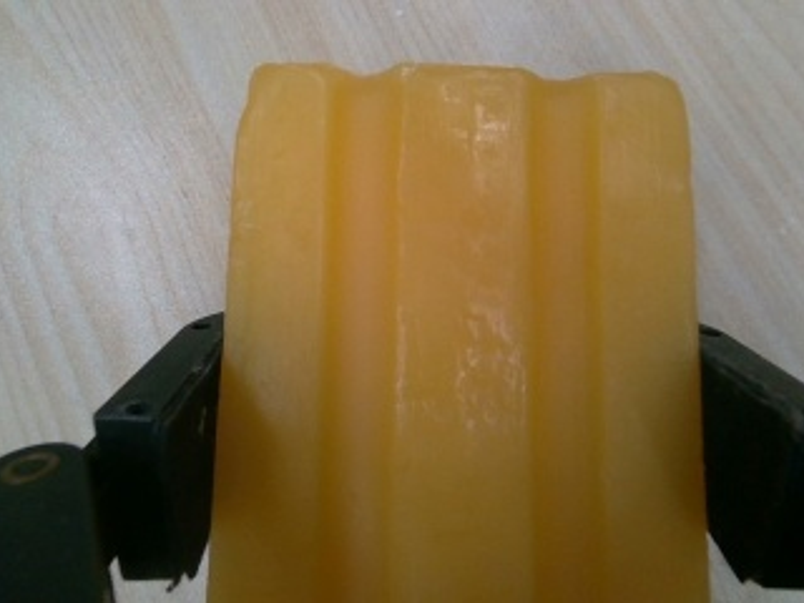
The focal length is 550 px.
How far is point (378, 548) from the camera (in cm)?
6.8
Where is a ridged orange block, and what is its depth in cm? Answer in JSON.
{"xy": [461, 438], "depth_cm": 6.8}
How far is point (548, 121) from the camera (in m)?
0.081
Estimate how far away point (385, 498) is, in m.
0.068
